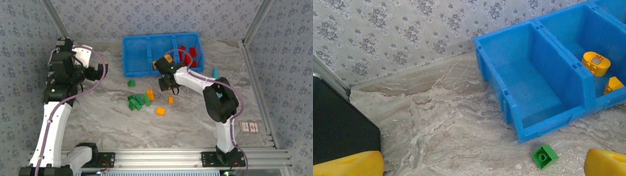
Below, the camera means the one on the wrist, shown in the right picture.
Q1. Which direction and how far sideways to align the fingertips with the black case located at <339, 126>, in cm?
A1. left by 22 cm

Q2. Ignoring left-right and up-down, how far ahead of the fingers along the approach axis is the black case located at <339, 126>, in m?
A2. 0.18 m

